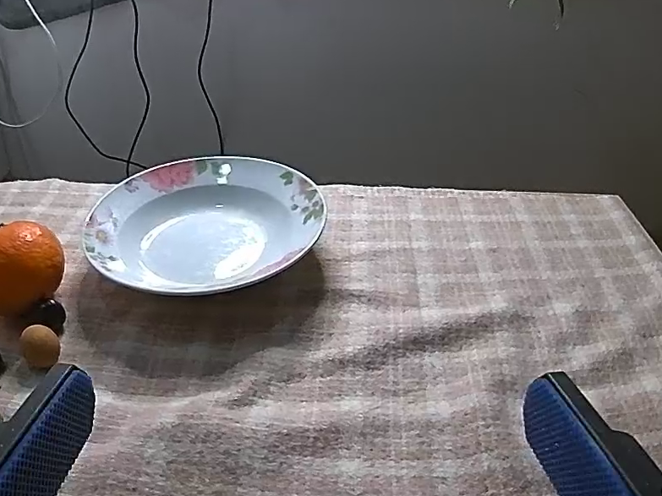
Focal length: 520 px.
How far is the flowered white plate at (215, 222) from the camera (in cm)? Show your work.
Real span ≈ 17.6 cm
Opposite edges: (83, 244), (325, 207)
Span in the image = sqrt((325 - 83)^2 + (244 - 207)^2) = 245 px
Depth = focal length * real span / span in the image = 520 * 17.6 / 245 = 37.4 cm
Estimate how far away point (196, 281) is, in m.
0.350
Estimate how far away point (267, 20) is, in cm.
65.8
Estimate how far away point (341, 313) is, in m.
0.333
